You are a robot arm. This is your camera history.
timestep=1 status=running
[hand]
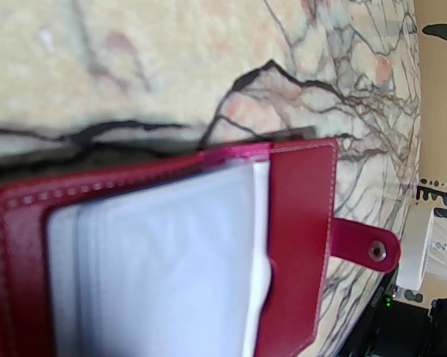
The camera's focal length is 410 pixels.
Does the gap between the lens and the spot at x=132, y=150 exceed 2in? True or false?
True
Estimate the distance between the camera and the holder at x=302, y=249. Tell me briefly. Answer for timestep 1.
The holder at x=302, y=249 sits 6.6in from the camera.
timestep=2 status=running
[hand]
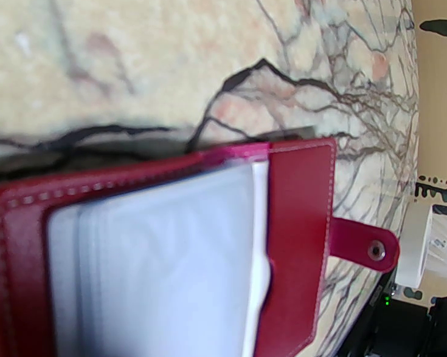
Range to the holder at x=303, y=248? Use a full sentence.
From the viewpoint of this photo, the holder at x=303, y=248 is 6.6in away.
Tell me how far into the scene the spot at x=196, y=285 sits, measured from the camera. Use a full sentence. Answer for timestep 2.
From where the picture was taken, the spot at x=196, y=285 is about 4.0in away.
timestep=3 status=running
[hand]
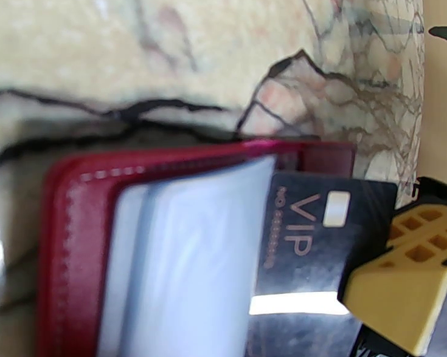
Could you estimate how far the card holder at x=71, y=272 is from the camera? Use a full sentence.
Seen from the camera, the card holder at x=71, y=272 lies at a depth of 2.6in.
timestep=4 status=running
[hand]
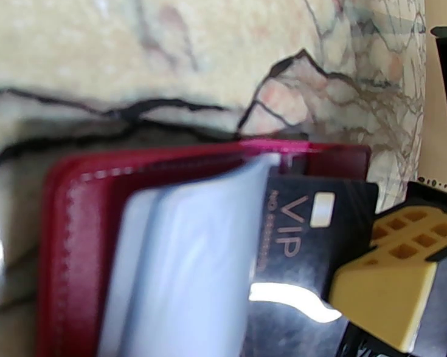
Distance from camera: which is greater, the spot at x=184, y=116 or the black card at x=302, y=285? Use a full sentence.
For the spot at x=184, y=116 versus the black card at x=302, y=285, the deeper object is the black card at x=302, y=285.
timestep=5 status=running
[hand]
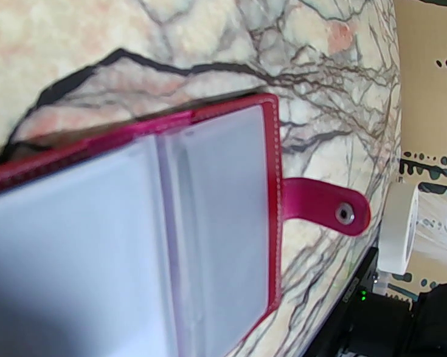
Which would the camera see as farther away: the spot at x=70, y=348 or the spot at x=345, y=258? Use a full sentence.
Depth comparison of the spot at x=70, y=348 and the spot at x=345, y=258: the farther is the spot at x=345, y=258.
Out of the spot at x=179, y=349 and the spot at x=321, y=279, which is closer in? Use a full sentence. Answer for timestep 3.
Of the spot at x=179, y=349 and the spot at x=321, y=279, the lower depth value goes to the spot at x=179, y=349.
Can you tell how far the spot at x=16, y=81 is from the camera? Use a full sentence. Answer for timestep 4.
The camera sees the spot at x=16, y=81 at a depth of 2.2in.
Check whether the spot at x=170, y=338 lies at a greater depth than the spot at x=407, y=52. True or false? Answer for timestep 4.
False
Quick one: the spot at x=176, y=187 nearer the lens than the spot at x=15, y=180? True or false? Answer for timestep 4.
False
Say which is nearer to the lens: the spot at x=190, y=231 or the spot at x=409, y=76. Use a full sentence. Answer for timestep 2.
Between the spot at x=190, y=231 and the spot at x=409, y=76, the lens is nearest to the spot at x=190, y=231.
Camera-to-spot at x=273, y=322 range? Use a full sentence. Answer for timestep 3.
The picture puts the spot at x=273, y=322 at a depth of 5.1in.
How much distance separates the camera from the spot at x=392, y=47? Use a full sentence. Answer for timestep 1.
The picture puts the spot at x=392, y=47 at a depth of 13.6in.
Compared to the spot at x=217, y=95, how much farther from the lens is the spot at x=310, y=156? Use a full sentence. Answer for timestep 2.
The front-to-back separation from the spot at x=217, y=95 back to the spot at x=310, y=156 is 1.7in.
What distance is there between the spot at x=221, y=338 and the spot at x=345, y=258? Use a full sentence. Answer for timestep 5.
As the crow flies, the spot at x=221, y=338 to the spot at x=345, y=258 is 8.4in.
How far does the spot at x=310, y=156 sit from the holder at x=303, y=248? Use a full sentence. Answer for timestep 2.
distance from the holder at x=303, y=248 to the spot at x=310, y=156 is roughly 1.5in
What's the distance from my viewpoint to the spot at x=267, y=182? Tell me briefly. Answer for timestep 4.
The spot at x=267, y=182 is at a depth of 4.5in.
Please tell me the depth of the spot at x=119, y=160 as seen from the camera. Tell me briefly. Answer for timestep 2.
The camera depth at the spot at x=119, y=160 is 3.5in.
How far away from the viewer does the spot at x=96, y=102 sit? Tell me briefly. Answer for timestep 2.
The spot at x=96, y=102 lies at roughly 3.3in from the camera.
